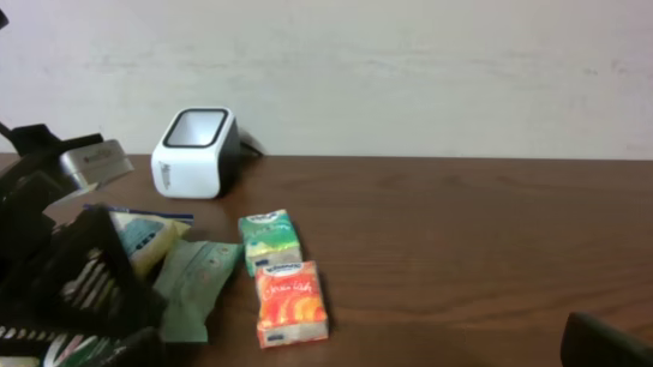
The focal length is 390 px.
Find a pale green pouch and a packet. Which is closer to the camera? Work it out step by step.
Pale green pouch: pixel (198, 264), depth ≈ 33.3 cm
Packet: pixel (292, 323), depth ≈ 28.7 cm
Compare the depths: 28.7 < 33.3
Closer: packet
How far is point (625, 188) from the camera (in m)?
0.509
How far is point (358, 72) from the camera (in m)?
0.550
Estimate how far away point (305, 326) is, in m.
0.291
